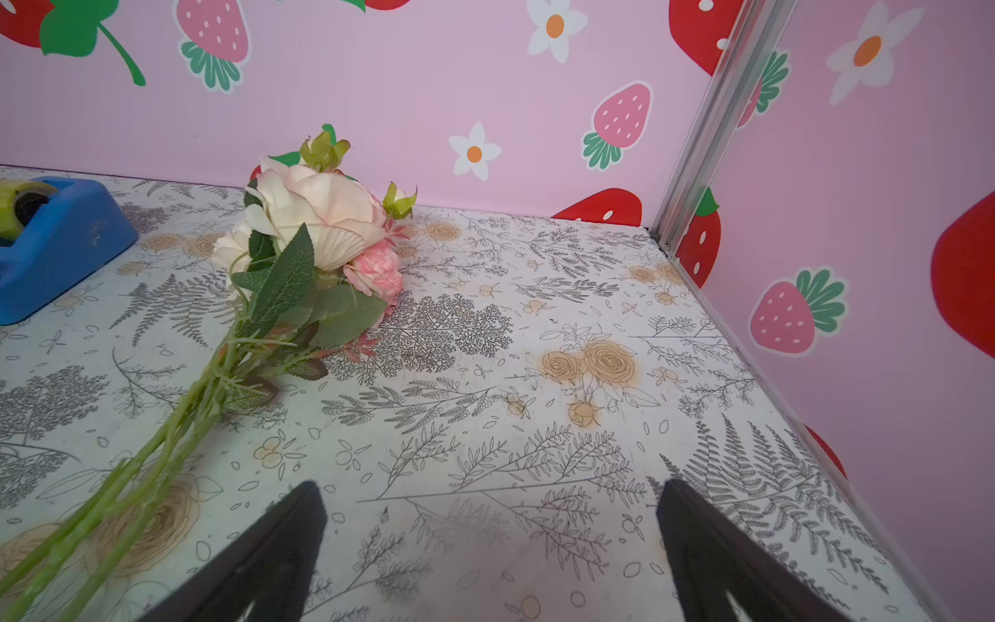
(1) Which way would a fan aimed from the grey fern-printed table covering at 547,383 at the blue tape dispenser at 95,231 push the air, left or right as seen by the camera?
Solution: left
(2) If the photo were cut along a vertical line running between the grey fern-printed table covering at 547,383 and the bouquet at 309,260, which piece would hold the bouquet at 309,260, the right or left one?
Solution: left
(3) If the wrist camera rolled 180 degrees about its lens axis, on which side of the blue tape dispenser at 95,231 would the bouquet at 309,260 appear, right or left?
Solution: left
